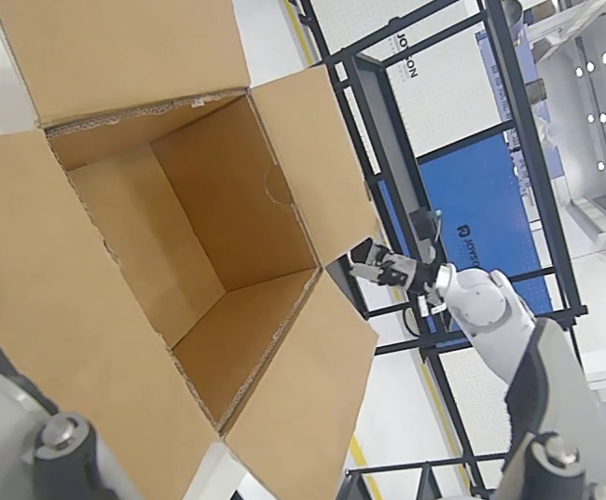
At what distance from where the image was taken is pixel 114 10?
323 mm

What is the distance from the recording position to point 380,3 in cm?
304.1

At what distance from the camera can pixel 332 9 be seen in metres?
3.160

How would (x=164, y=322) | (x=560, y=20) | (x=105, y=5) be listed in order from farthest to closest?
(x=560, y=20), (x=164, y=322), (x=105, y=5)

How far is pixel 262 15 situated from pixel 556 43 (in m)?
4.460

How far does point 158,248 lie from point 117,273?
274mm

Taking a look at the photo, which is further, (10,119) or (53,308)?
(10,119)

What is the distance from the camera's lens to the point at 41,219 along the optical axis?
9.20 inches

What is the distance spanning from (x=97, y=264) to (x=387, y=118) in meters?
1.155

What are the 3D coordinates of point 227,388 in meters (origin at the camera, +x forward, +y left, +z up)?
(0.369, 0.065, -0.117)

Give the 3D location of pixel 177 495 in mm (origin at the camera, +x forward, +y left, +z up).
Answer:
(246, 74, -143)

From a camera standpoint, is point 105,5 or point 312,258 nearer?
point 105,5

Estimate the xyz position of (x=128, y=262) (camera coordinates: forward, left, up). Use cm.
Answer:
(49.2, 19.0, -1.4)

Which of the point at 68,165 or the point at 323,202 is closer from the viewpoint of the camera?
the point at 68,165

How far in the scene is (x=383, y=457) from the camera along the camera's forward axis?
2411mm

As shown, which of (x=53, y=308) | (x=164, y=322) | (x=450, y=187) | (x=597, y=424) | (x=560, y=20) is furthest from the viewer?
(x=560, y=20)

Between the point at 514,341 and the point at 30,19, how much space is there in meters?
0.742

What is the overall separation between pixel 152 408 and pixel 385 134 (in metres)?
1.082

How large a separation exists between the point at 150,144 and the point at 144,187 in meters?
0.070

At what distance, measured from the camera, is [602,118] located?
18.565ft

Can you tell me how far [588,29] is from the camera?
5.640 m

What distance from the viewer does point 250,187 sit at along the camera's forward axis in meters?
0.567

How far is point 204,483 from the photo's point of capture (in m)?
0.497
